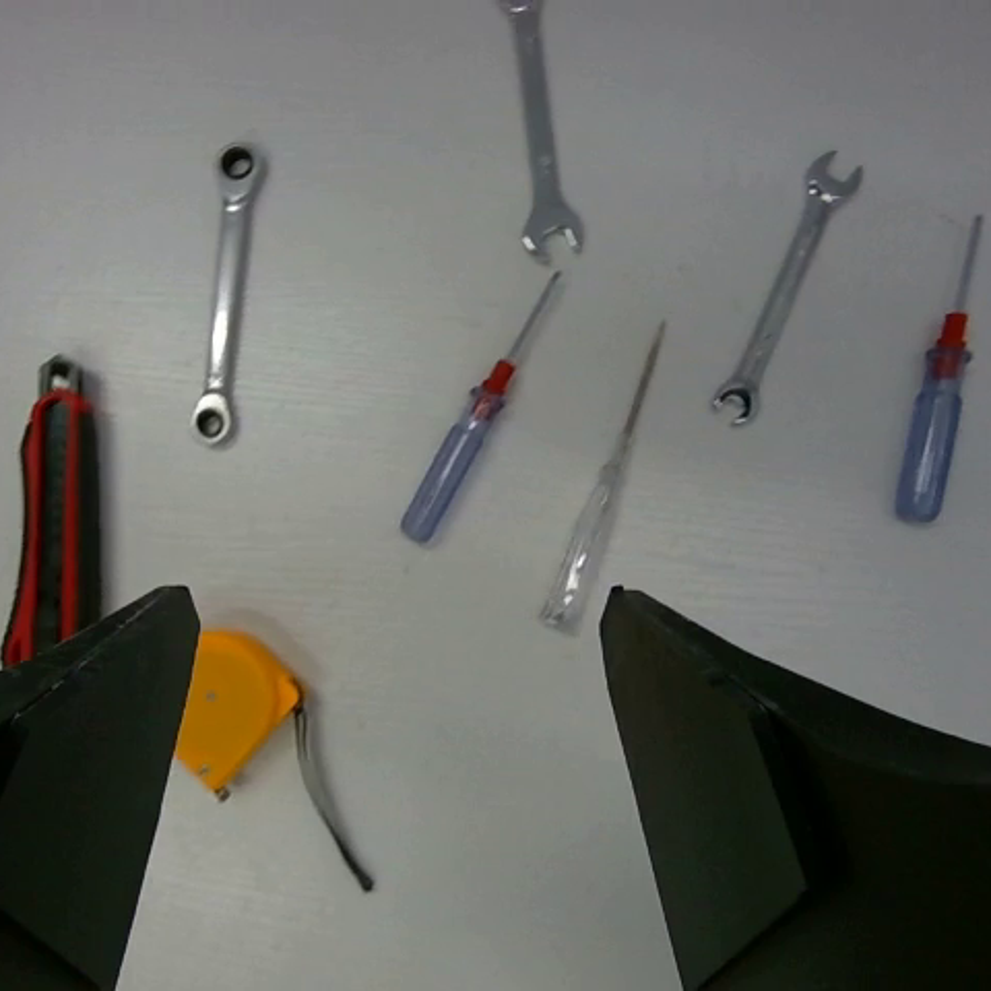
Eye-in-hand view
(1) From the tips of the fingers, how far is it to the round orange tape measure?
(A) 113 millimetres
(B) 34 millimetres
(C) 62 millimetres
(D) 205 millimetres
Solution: D
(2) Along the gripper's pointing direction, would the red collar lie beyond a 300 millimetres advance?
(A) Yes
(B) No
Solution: B
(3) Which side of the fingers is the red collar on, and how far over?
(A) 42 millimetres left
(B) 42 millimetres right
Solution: B
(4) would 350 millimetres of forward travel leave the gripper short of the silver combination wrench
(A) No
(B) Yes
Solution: A
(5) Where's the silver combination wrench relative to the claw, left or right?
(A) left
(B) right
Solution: B
